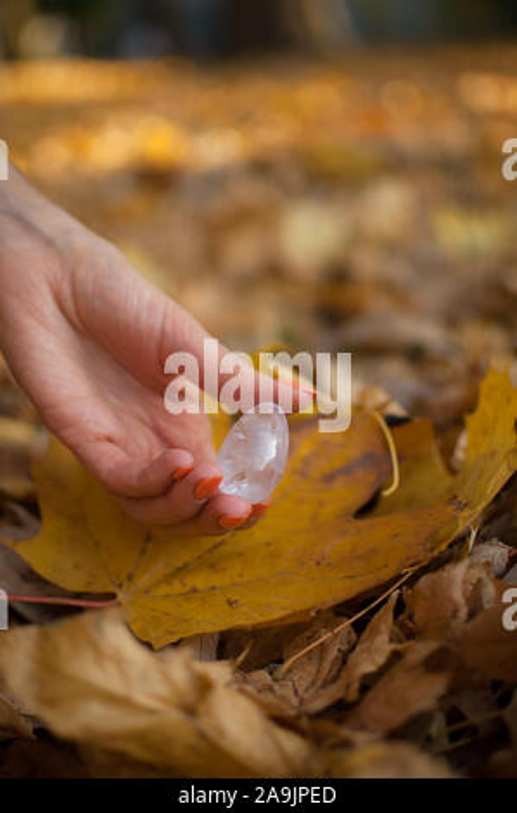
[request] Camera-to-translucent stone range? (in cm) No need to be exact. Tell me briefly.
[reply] 59 cm from the camera.
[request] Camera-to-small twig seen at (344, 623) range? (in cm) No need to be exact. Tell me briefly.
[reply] 51 cm from the camera.
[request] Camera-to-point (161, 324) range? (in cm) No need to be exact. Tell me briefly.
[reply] 60 cm from the camera.
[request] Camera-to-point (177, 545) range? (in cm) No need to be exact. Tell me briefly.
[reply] 59 cm from the camera.
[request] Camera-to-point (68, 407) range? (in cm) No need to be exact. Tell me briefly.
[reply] 62 cm from the camera.
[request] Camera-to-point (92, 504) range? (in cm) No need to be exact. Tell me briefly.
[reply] 62 cm from the camera.
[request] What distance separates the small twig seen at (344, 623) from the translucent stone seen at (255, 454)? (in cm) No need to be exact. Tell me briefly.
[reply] About 10 cm, straight-line.
